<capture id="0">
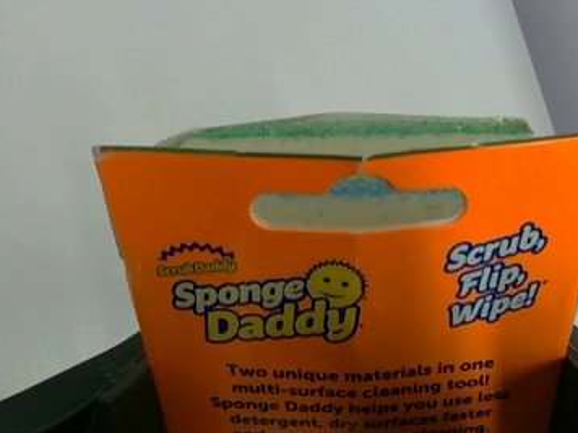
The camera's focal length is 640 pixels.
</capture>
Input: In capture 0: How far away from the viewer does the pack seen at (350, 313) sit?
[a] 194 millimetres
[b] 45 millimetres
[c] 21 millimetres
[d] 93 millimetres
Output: [d]
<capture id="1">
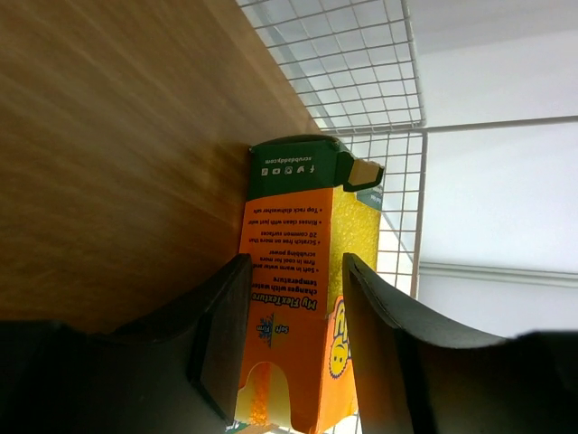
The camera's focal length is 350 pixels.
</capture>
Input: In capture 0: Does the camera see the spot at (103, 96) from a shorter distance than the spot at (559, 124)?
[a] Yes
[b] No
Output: [a]
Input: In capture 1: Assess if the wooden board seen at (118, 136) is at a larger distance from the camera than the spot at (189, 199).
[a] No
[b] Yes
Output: [a]
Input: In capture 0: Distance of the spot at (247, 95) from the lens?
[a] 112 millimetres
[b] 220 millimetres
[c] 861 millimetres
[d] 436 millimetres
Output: [d]
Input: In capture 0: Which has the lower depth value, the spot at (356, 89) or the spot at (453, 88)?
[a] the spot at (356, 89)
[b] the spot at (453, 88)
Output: [a]
